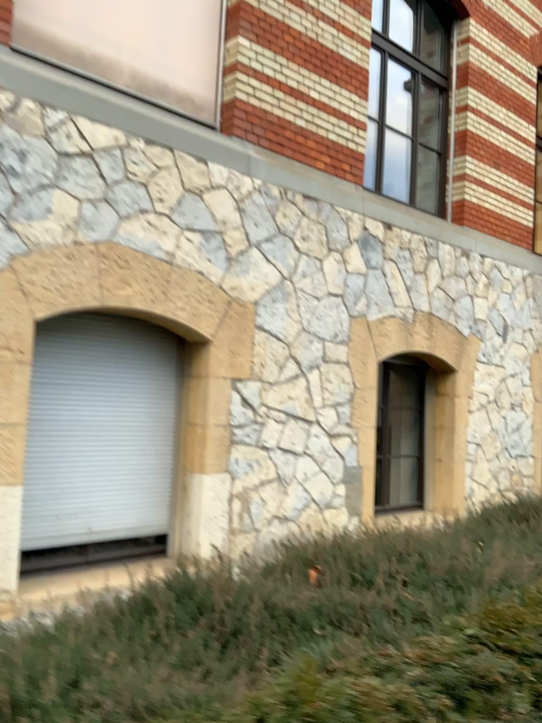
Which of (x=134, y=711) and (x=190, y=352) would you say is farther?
(x=190, y=352)

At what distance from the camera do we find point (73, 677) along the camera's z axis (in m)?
2.35

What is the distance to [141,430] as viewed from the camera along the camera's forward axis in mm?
4838

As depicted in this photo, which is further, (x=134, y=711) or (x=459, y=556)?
(x=459, y=556)

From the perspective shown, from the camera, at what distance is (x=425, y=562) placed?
143 inches

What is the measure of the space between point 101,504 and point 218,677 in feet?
7.78

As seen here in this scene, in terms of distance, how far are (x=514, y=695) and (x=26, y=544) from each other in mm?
3465

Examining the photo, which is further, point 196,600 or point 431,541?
point 431,541

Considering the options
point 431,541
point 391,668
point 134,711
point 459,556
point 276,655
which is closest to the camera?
point 391,668

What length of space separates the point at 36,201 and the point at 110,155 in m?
0.63

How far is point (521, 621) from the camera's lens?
1623 mm

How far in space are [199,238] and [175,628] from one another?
9.05 ft

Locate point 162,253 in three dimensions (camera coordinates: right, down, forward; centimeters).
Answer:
(-74, -74, 452)

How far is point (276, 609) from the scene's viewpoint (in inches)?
118

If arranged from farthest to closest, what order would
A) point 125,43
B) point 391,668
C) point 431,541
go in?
point 125,43, point 431,541, point 391,668

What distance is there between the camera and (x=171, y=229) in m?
4.58

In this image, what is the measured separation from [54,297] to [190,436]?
1.48 meters

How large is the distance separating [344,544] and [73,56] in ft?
11.8

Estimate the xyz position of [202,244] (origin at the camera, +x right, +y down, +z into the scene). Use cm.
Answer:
(-49, -85, 477)

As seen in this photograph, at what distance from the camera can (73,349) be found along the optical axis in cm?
444

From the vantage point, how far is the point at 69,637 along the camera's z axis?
101 inches

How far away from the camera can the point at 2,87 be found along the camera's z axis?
3.75 metres

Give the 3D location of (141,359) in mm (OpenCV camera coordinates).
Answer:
(-952, -18, 4838)
